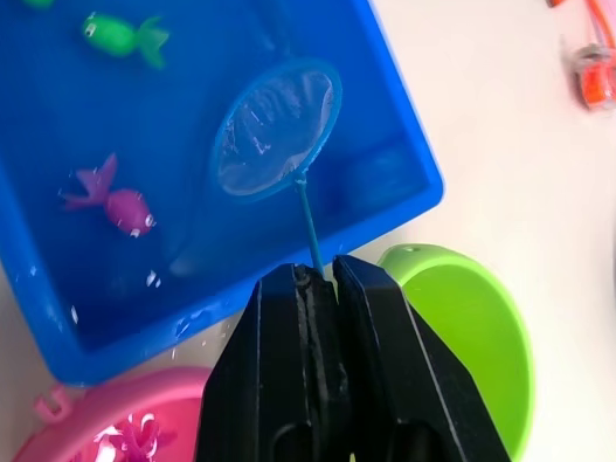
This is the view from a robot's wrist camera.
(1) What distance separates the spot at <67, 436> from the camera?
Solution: 6.0 inches
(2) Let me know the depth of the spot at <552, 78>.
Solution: 19.5 inches
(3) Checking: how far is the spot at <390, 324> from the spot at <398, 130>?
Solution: 8.0 inches
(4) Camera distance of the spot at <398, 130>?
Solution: 10.0 inches
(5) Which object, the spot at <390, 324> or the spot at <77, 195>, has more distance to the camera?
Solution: the spot at <77, 195>
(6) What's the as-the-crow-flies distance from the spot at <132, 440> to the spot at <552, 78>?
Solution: 20.4 inches
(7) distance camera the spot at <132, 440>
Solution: 7.3 inches
